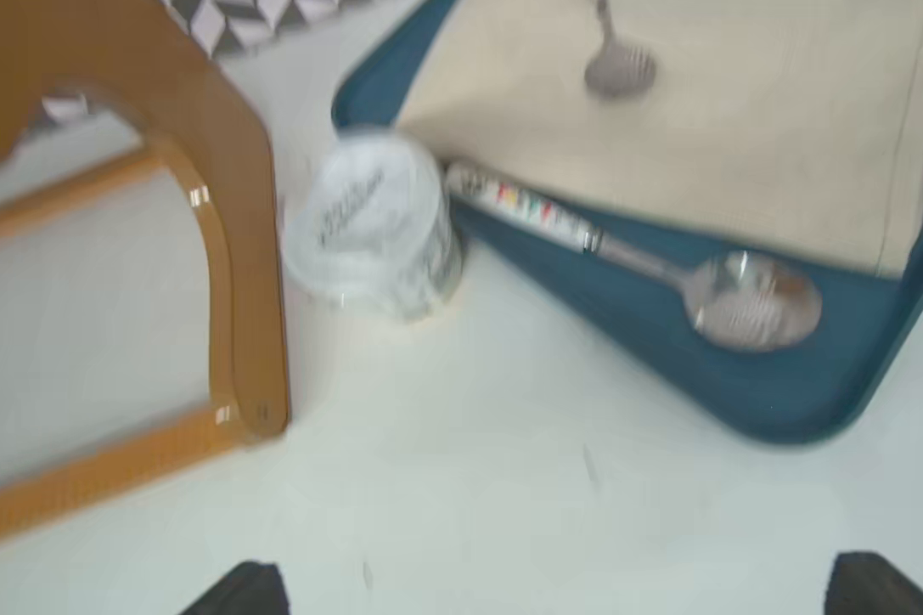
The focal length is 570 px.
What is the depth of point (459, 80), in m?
0.32
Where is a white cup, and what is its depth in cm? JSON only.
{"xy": [366, 232], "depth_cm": 22.9}
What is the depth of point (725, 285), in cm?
23.4
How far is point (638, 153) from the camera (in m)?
0.27
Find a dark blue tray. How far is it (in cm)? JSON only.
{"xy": [809, 390], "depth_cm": 21.6}
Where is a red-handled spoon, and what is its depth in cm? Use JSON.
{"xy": [617, 64], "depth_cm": 29.1}
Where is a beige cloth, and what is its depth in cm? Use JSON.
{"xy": [719, 117], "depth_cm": 26.8}
